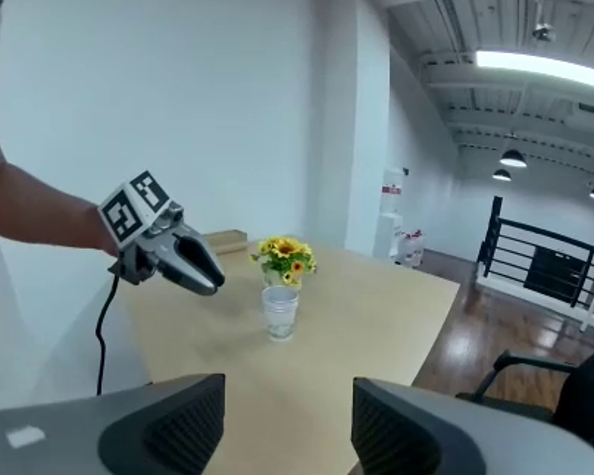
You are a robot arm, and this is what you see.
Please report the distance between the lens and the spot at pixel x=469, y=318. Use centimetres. 187.4 cm.
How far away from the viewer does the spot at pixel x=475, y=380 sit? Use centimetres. 112.5 cm.
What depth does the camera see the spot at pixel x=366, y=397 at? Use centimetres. 7.2 cm.
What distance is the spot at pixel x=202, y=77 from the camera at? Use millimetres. 876 mm.
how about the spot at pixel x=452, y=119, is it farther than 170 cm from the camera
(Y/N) Y.
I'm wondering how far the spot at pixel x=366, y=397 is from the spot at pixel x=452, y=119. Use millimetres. 4876 mm.
